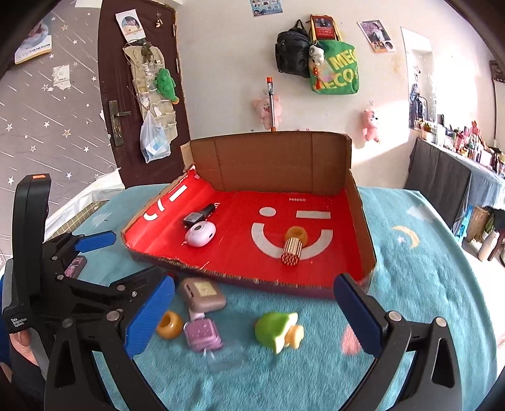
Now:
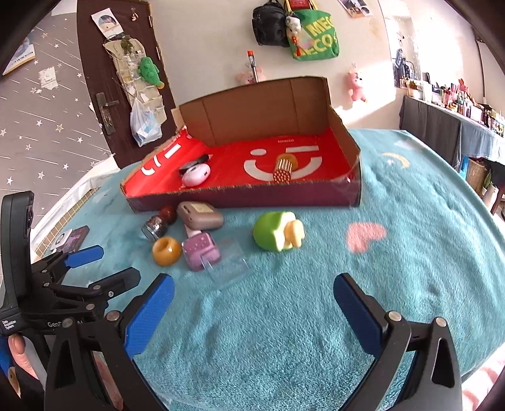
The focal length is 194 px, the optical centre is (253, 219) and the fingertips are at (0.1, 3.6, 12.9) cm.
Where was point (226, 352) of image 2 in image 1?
out of view
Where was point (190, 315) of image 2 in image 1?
[191, 393]
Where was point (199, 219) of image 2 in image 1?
[202, 305]
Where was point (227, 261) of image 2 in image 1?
[228, 350]
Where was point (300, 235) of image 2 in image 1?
[300, 338]
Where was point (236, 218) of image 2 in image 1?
[239, 301]
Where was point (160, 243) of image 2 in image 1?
[163, 319]
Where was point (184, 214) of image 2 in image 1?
[186, 296]
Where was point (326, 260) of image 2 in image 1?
[319, 360]
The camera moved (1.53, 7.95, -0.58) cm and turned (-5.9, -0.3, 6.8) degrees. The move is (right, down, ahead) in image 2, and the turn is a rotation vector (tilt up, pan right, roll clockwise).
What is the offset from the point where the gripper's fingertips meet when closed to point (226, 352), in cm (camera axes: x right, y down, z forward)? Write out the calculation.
Match in image 1: out of view, so can't triangulate
Depth by eye ≈ 12.1 cm
Right of the camera ≈ -2.0 cm
Down from the camera ≈ 10.1 cm
From the fingertips = (right, down, depth) - fingertips = (-2.0, 10.1, 12.1) - (0.1, 3.6, 12.9) = (-2.1, 6.5, -0.8) cm
Between the fingers? no
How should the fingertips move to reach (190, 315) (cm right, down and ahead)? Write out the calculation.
Match in image 1: (191, 393)
Lens distortion: too large to triangulate
Depth by eye ≈ 15.1 cm
Right of the camera ≈ -5.6 cm
Down from the camera ≈ 8.6 cm
From the fingertips = (right, down, depth) - fingertips = (-5.6, 8.6, 15.1) - (0.1, 3.6, 12.9) = (-5.7, 5.0, 2.2) cm
Between the fingers? no
